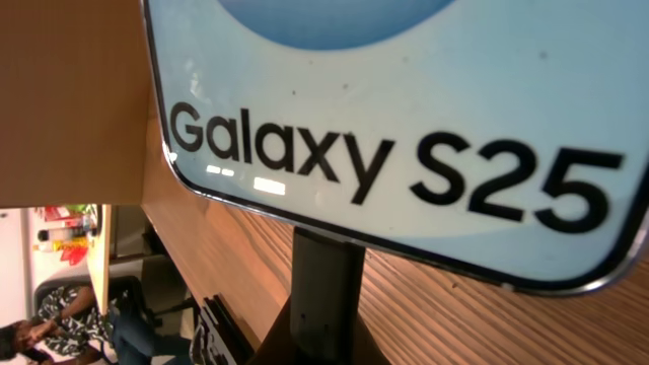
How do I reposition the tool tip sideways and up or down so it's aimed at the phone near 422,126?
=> Right 1.2 cm, up 6.2 cm
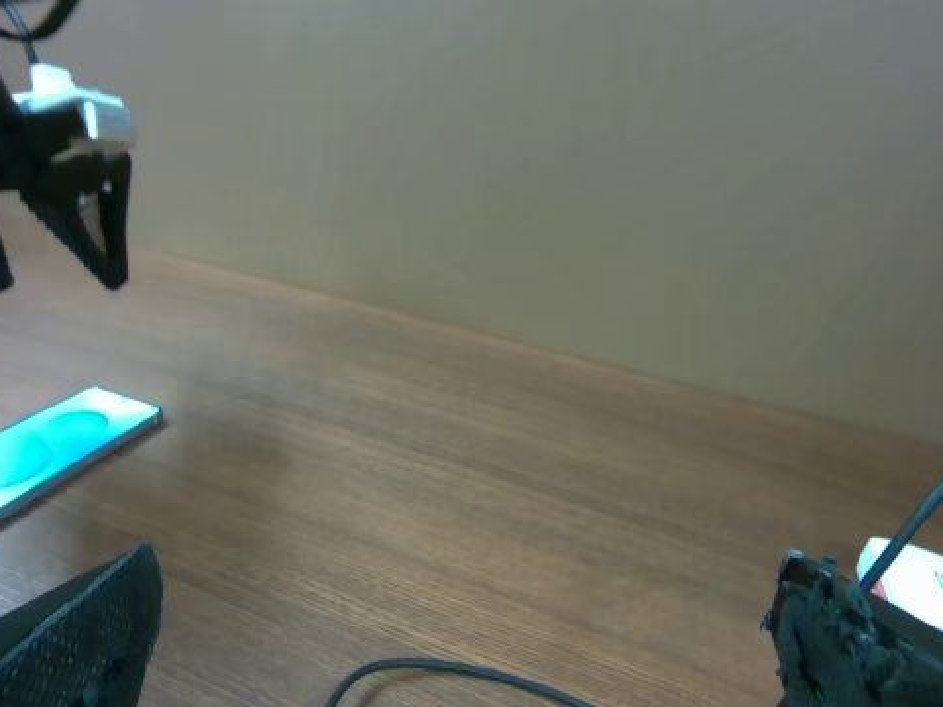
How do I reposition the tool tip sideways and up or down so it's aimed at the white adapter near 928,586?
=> Right 22.1 cm, down 15.9 cm
